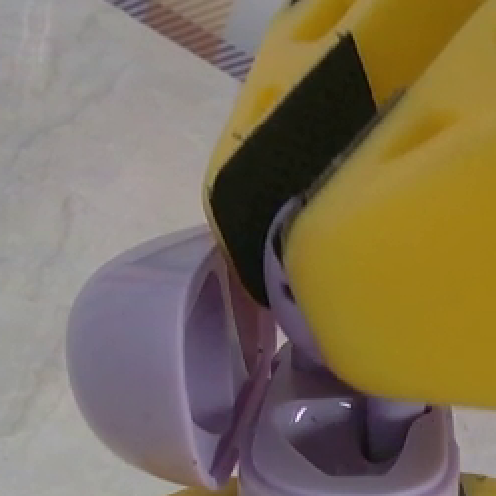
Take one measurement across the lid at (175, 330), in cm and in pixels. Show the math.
Physical size ≈ 2.3 cm
Edge pixels: (125, 459), (211, 238)
Apparent size = √((211 - 125)² + (459 - 238)²) = 237 px
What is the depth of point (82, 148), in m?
0.564
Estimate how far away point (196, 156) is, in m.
0.606
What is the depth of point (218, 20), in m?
0.781
